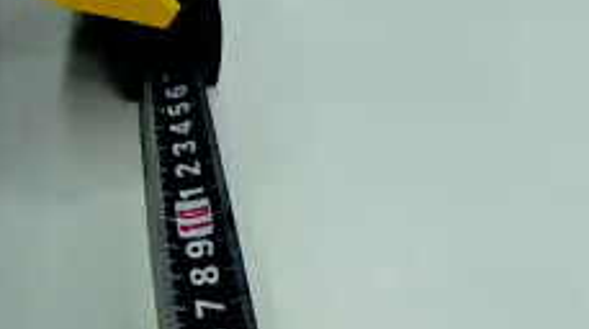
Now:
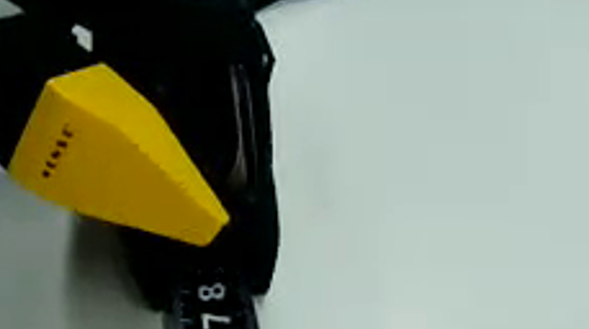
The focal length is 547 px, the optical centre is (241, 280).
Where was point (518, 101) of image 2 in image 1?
out of view
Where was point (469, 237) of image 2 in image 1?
[390, 50]
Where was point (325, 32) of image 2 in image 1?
out of view
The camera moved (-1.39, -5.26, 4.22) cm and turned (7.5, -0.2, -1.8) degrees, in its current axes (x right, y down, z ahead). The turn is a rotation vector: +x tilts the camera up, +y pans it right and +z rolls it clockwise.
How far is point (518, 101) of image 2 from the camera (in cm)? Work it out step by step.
Match in image 1: out of view, so can't triangulate
Estimated depth ~ 23.1 cm
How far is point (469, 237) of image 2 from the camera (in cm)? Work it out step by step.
Match in image 1: (390, 50)
Lens distortion: too large to triangulate
Estimated depth ~ 18.1 cm
